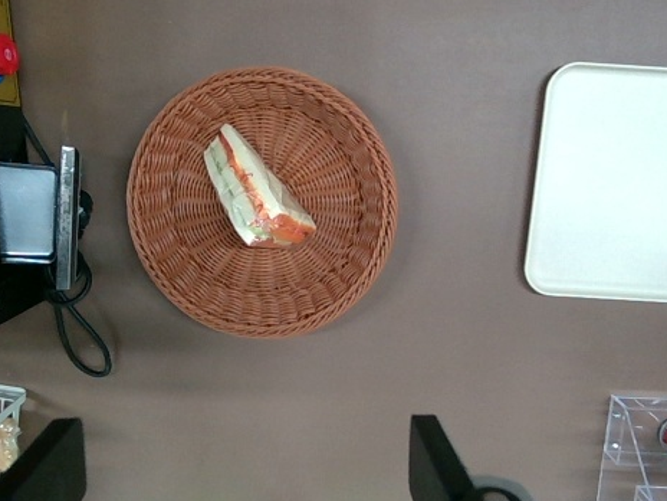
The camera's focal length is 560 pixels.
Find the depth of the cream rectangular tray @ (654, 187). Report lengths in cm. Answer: Approx. 64.7 centimeters
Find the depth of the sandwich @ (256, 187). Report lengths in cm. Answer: Approx. 54.0 centimeters
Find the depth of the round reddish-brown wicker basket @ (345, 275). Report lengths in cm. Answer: Approx. 63.5 centimeters
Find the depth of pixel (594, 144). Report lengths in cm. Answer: Approx. 63.8 centimeters
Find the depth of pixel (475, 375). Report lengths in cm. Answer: Approx. 69.6 centimeters
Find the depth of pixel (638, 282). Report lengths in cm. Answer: Approx. 67.0 centimeters
